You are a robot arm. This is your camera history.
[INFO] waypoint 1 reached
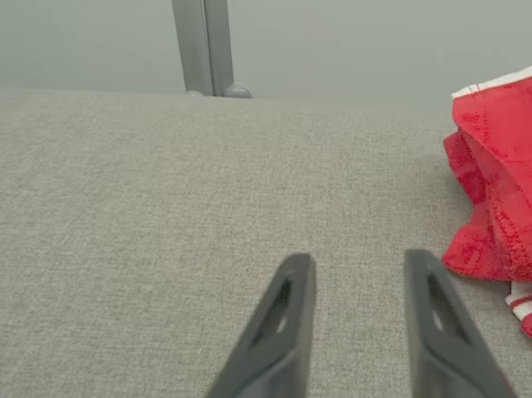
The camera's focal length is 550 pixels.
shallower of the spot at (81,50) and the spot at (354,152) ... the spot at (354,152)
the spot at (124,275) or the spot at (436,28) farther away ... the spot at (436,28)
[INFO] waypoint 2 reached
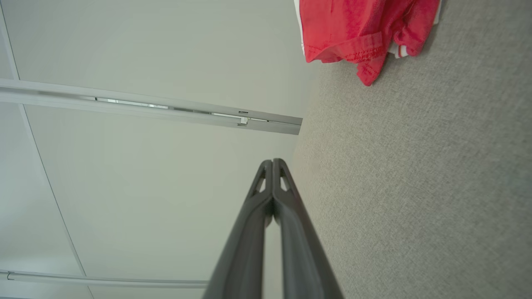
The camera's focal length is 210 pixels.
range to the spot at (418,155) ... 13.9 centimetres
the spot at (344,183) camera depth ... 21.2 centimetres
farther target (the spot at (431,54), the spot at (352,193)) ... the spot at (352,193)
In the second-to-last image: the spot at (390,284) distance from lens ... 25.5 centimetres
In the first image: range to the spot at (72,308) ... 25.4 centimetres
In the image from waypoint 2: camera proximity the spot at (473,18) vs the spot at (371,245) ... the spot at (473,18)
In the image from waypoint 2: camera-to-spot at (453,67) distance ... 11.9 centimetres
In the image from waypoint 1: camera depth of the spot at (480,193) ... 29.0 centimetres
